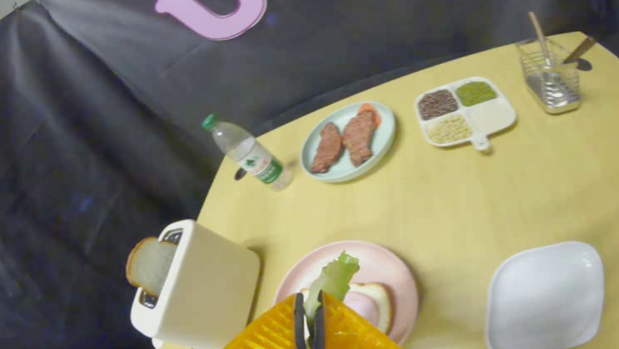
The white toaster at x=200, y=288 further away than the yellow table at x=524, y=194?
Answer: yes
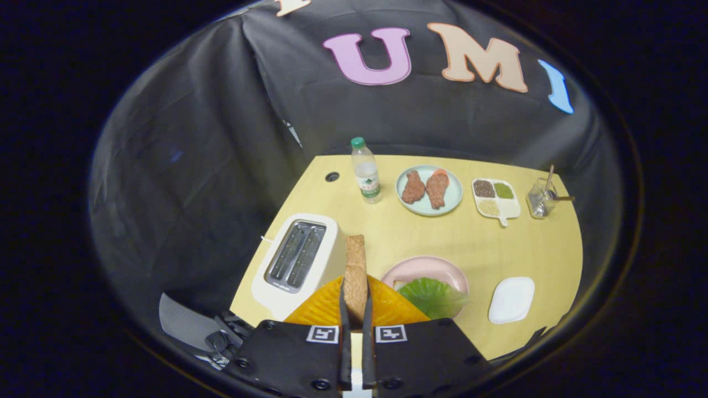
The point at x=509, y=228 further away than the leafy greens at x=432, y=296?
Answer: yes
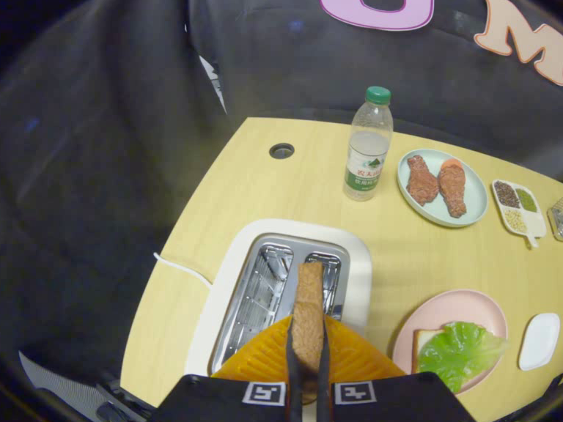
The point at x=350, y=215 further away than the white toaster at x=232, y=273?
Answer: yes
